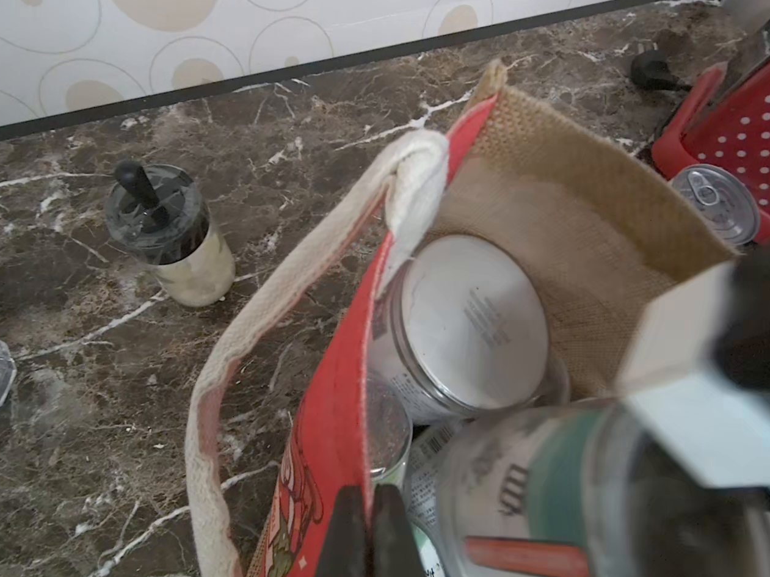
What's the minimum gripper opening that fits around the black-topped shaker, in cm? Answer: About 5.8 cm.
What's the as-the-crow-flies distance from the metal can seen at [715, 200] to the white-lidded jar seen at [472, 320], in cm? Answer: It's about 30.9 cm.
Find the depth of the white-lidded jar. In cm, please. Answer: 19.5 cm.
